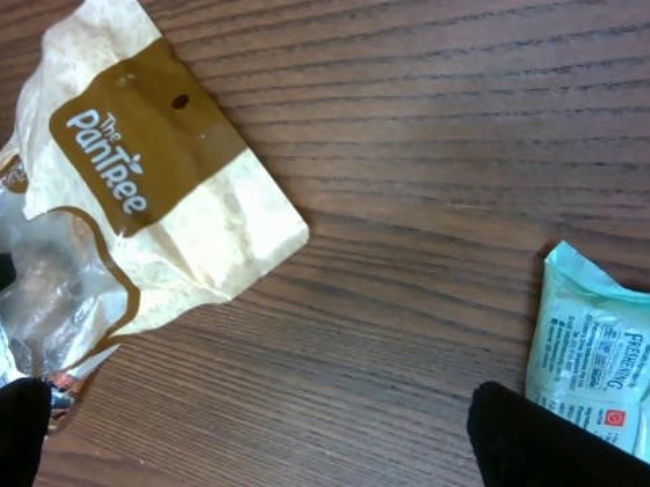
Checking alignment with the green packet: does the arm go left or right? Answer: right
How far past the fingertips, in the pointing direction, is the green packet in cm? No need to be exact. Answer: 3
